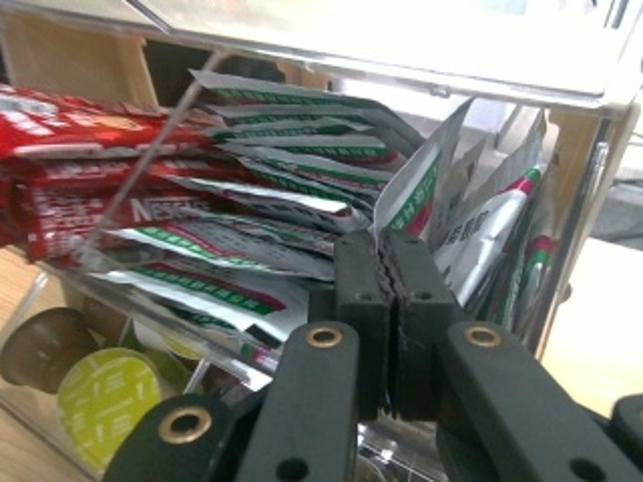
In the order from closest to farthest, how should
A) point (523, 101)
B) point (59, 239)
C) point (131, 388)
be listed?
point (523, 101) < point (59, 239) < point (131, 388)

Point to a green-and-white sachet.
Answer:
(420, 185)

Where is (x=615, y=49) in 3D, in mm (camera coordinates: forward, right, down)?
(126, 88, -58)

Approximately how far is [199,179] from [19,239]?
58 mm

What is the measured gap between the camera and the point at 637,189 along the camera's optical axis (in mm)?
1559

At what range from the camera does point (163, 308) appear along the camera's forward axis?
0.13 metres

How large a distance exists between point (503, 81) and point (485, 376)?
3.27 inches

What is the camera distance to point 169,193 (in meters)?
0.16

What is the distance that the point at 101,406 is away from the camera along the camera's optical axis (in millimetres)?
224

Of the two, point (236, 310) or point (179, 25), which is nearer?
point (236, 310)

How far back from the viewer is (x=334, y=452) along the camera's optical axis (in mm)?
47

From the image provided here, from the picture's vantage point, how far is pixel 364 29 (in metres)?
0.15

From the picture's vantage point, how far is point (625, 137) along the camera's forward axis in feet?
0.33

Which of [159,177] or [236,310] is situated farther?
[159,177]

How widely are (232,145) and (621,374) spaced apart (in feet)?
1.08

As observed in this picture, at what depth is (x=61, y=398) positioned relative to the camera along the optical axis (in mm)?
236

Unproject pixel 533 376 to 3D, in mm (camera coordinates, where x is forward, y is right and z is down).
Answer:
(60, 30, 19)

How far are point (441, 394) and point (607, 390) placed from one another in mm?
311
